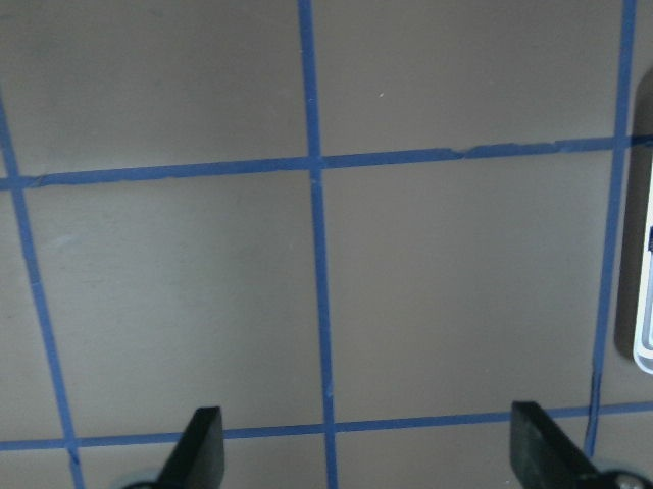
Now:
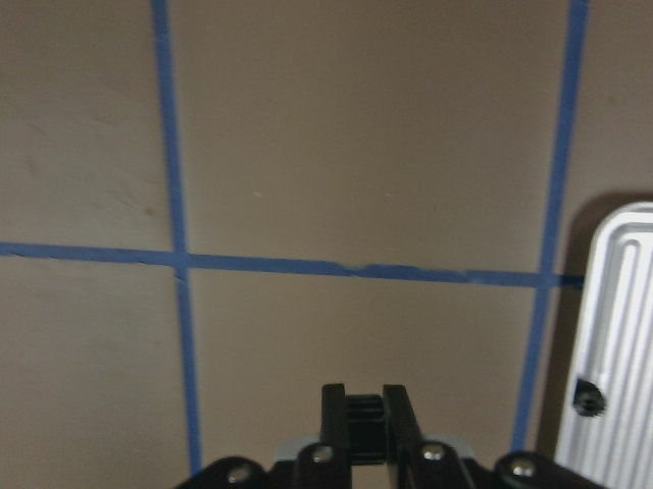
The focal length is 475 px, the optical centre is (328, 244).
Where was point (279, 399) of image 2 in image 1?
[404, 281]
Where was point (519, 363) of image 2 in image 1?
[605, 218]
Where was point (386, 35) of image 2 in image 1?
out of view
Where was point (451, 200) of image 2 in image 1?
[539, 81]
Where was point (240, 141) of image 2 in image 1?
[363, 50]
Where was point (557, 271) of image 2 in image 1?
[629, 133]
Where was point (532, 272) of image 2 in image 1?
[609, 136]
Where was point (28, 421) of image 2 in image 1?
[179, 334]
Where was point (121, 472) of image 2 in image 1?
[266, 372]
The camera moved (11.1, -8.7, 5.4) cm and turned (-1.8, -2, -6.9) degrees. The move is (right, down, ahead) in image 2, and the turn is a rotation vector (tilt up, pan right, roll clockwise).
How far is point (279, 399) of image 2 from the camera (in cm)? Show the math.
Match in image 1: (404, 281)
Lens distortion: small
Without the rotation = (404, 281) rotated by (1.8, 2, 6.9) degrees = (417, 276)
Disparity in x = 417 - 279 = 138 px
Pixels from centre = 417 - 328 = 89 px
Depth = (focal length × move right - pixels from centre × move ahead) / disparity = (475 × 11.1 - 89 × 5.4) / 138 = (5272.5 - 480.6) / 138 = 4791.9 / 138 = 34.7 cm
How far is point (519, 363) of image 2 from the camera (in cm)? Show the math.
Match in image 1: (605, 218)
Lens distortion: small
Without the rotation = (605, 218) rotated by (1.8, 2, 6.9) degrees = (630, 238)
Disparity in y = 238 - 363 = -125 px
Pixels from centre = 238 - 244 = -6 px
Depth = (focal length × move down - pixels from centre × move ahead) / disparity = (475 × (-8.7) - (-6) × 5.4) / (-125) = (-4132.5 - (-32.4)) / (-125) = -4100.1 / (-125) = 32.8 cm
